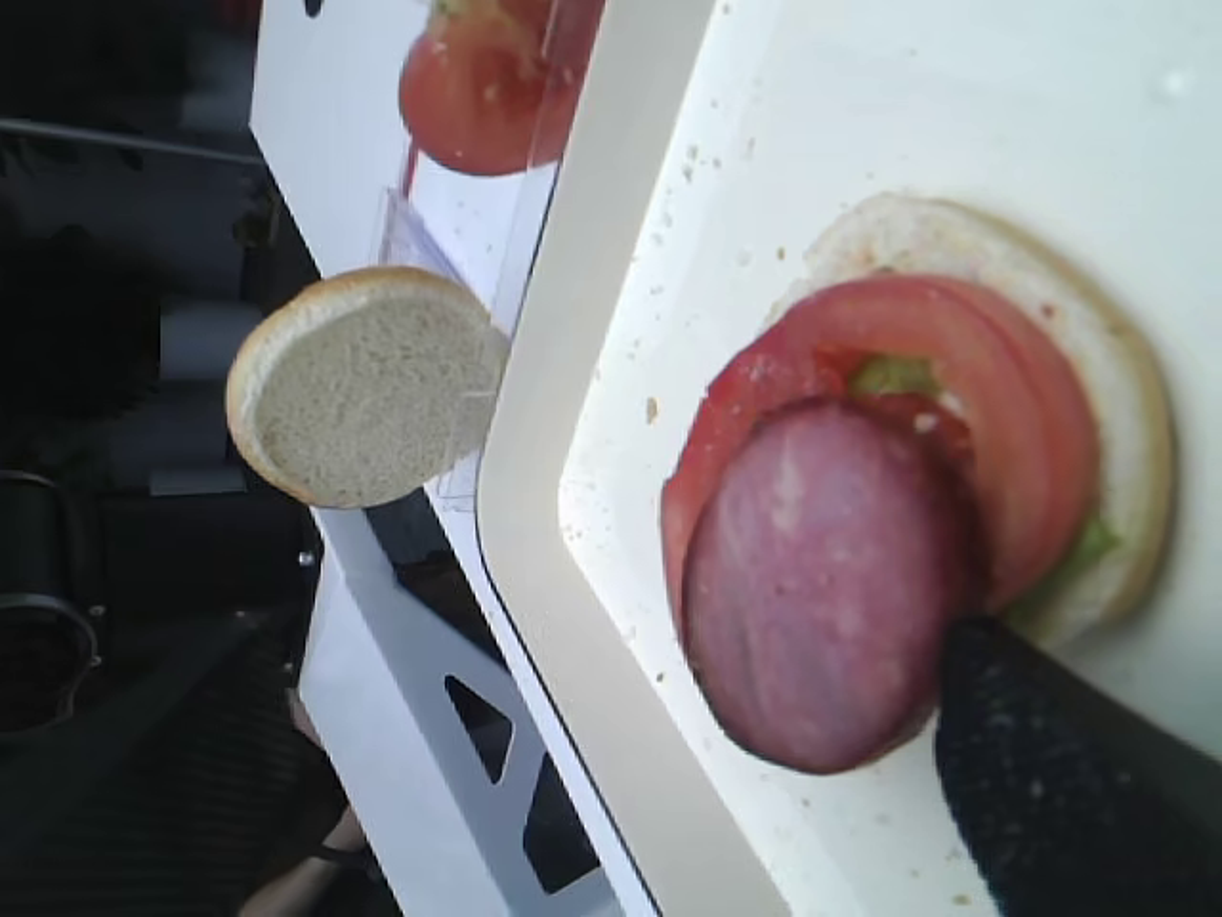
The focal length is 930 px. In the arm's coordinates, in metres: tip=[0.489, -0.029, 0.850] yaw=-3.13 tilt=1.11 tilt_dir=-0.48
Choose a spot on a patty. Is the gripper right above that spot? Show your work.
Patty: at (821, 585)
Where the gripper would land: (798, 665)
Offset right in the image ≈ 0.005 m
Offset up in the image ≈ 0.012 m
Image right, in the arm's axes = (cos(yaw), sin(yaw)) = (cos(-3.13), sin(-3.13)) = (-1.000, -0.012)
Image up, in the arm's axes = (-sin(yaw), cos(yaw)) = (0.012, -1.000)
Move = offset right × image right + offset up × image up = 0.005 × (-1.000, -0.012) + 0.012 × (0.012, -1.000) = (-0.005, -0.012) m
New position = tip + move = (0.489, -0.029) + (-0.005, -0.012) = (0.484, -0.041) m
Distance to move = √((-0.005)² + (-0.012)²) = 0.013 m
Lined up (within 0.02 m)? 0.013 < 0.02, so yes
